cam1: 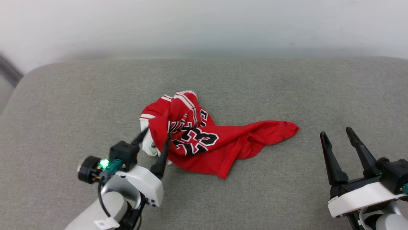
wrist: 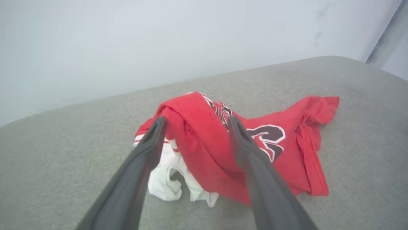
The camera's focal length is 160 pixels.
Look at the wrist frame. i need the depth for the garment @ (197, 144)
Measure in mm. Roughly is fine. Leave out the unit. 117
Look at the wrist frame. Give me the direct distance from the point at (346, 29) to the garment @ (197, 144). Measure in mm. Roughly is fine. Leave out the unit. 997
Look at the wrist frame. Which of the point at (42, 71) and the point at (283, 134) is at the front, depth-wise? point at (283, 134)
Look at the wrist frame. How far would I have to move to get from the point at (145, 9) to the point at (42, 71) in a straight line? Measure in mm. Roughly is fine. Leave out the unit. 364
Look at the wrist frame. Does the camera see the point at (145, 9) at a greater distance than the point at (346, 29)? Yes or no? no
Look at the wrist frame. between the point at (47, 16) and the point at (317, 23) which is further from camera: point at (317, 23)
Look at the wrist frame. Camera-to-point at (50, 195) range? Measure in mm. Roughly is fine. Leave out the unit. 189
